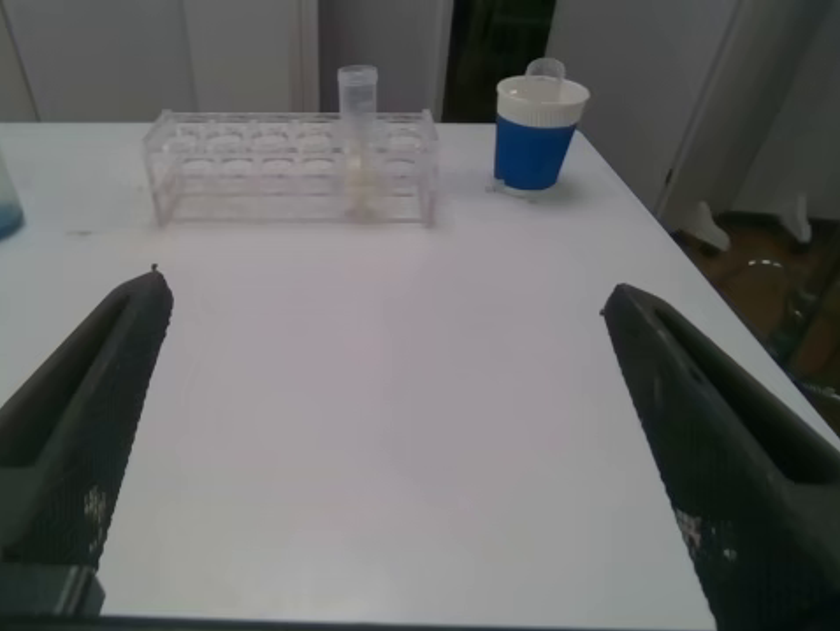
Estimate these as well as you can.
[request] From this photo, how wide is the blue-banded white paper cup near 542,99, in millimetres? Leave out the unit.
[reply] 67
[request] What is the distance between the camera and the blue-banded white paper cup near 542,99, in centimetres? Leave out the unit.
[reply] 48.4
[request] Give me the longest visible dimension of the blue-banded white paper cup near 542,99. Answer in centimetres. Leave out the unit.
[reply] 11.6
